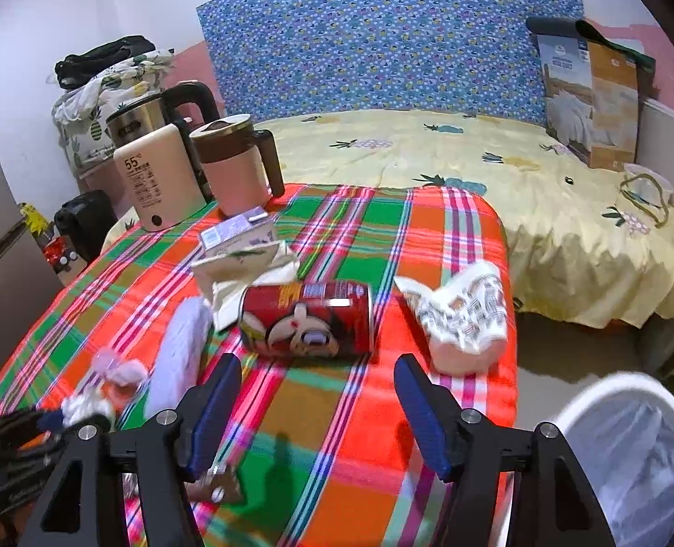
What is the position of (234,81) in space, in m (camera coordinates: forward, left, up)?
(1.210, 0.513, 1.023)

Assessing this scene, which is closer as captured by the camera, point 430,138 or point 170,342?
point 170,342

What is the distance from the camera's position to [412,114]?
1.130 m

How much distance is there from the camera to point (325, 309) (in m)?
0.174

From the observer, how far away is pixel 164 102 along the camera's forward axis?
33.3 centimetres

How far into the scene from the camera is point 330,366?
192 millimetres

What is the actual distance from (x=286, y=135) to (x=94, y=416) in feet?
3.716

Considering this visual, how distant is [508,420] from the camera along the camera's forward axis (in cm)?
14.4

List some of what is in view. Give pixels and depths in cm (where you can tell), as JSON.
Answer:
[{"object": "red can", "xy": [308, 319], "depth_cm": 17.3}, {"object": "bed", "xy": [464, 163], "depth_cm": 67.1}, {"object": "crushed paper cup", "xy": [459, 314], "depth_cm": 18.7}, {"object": "white bin", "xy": [638, 469]}]

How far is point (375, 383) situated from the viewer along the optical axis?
0.586 feet

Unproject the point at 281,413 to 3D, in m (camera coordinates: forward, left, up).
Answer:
(0.168, 0.034, -0.090)

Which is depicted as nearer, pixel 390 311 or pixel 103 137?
pixel 390 311

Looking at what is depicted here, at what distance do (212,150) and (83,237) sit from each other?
0.968m

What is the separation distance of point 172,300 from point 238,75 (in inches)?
56.80

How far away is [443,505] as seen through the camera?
0.365ft

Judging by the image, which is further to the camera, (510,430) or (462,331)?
(462,331)

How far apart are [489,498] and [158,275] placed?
370 millimetres

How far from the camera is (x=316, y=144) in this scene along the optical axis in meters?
0.907
